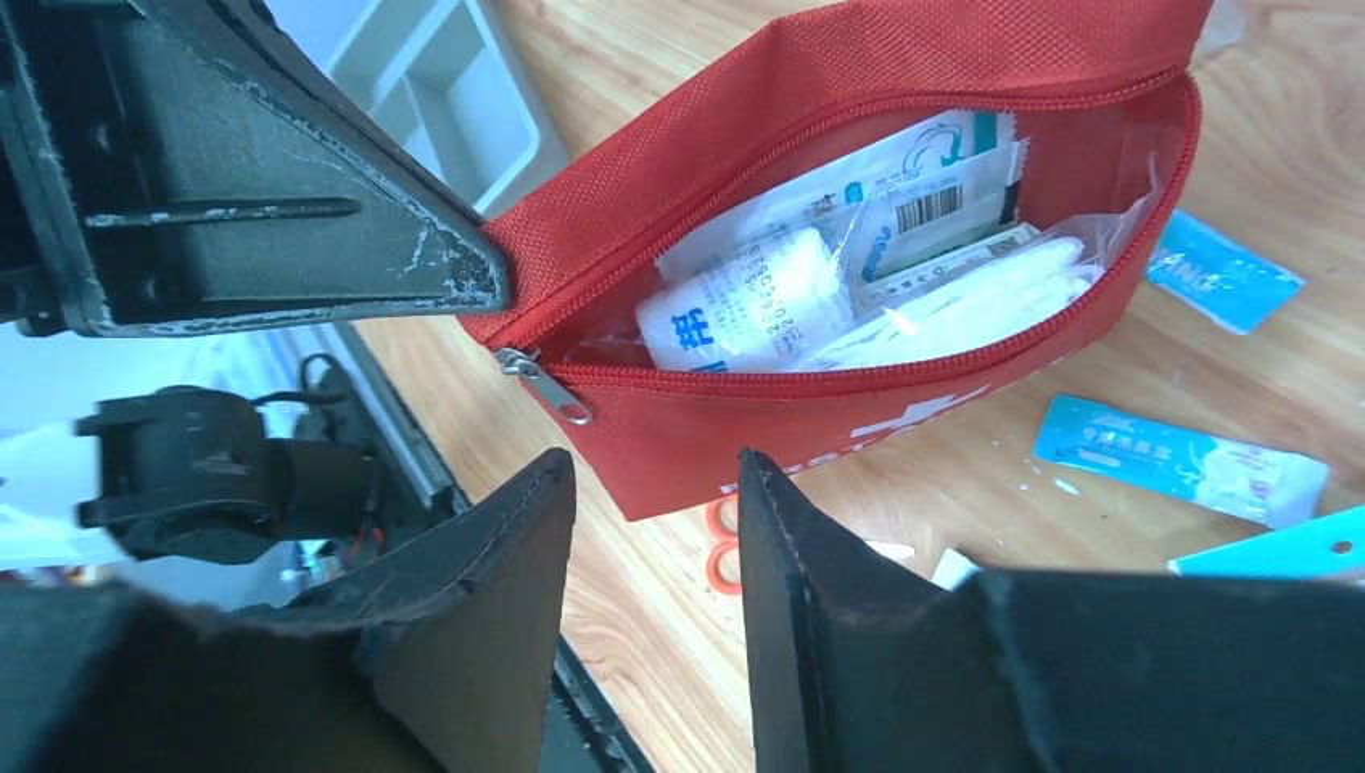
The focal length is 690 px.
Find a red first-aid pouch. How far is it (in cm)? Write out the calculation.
Position in the image: (855, 68)
Edges: (509, 372), (1186, 72)
Span in pixels = sqrt((1186 - 509)^2 + (372 - 72)^2) = 740 px
Physical span: about 16.3 cm
Distance = focal length * physical span / span in pixels = 690 * 16.3 / 740 = 15.2 cm
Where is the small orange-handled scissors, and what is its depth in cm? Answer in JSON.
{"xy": [718, 586], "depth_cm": 30.8}
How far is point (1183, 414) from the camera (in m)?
0.224
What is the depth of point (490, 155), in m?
0.445
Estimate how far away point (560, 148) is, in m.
0.398
